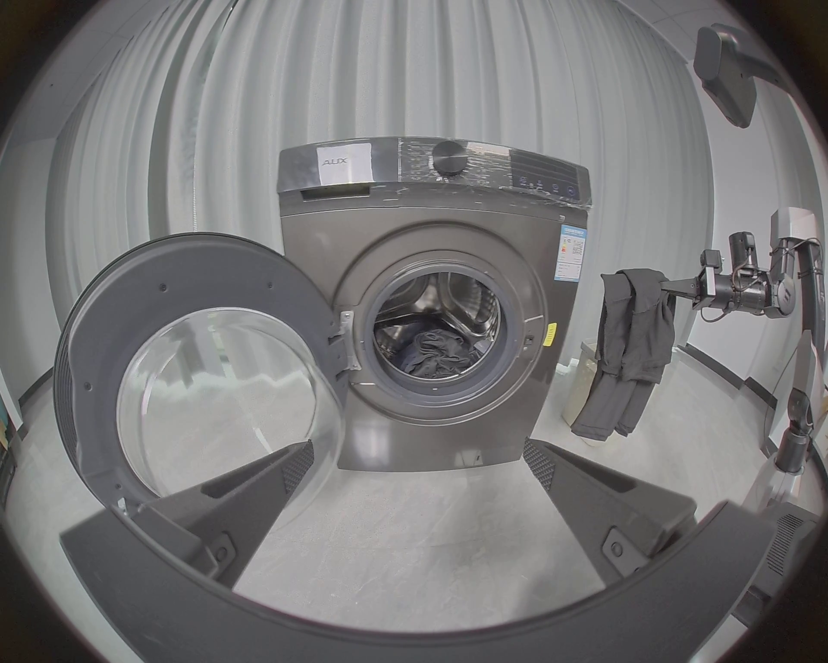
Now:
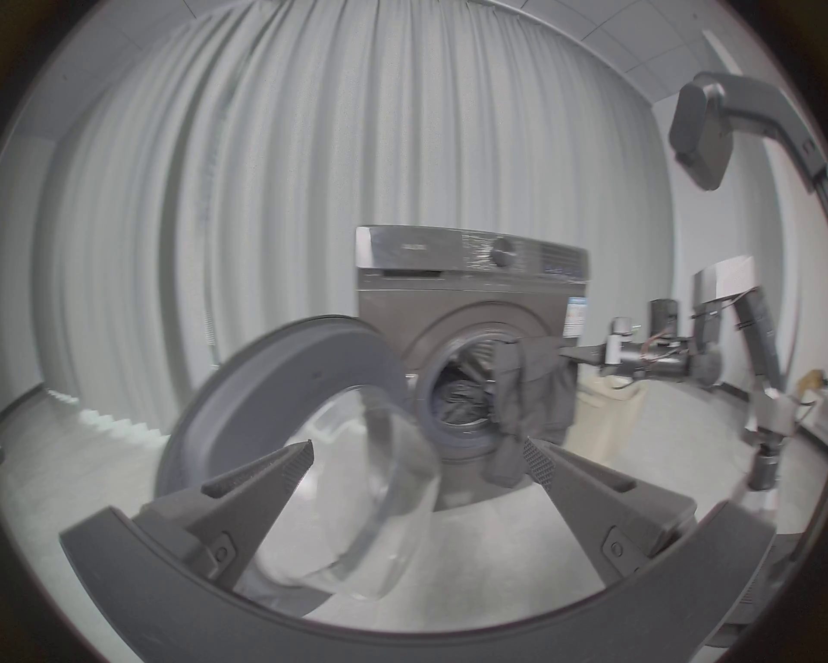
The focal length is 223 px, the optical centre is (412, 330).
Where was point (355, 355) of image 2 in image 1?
[216, 272]
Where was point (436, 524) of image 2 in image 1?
[398, 484]
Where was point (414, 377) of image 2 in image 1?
[350, 315]
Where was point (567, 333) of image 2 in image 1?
[560, 272]
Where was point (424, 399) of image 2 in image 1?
[365, 342]
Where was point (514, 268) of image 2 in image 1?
[470, 178]
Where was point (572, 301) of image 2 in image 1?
[566, 231]
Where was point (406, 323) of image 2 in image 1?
[333, 250]
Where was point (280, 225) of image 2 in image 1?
[259, 174]
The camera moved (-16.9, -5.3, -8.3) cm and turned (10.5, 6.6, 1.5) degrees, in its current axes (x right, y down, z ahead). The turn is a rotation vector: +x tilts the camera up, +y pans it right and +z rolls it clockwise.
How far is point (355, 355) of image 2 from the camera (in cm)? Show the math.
Same point in image 1: (216, 272)
Lens distortion: too large to triangulate
Depth ~ 25.6 cm
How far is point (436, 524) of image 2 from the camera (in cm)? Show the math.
Same point in image 1: (398, 484)
Lens distortion: too large to triangulate
Depth ~ 57.6 cm
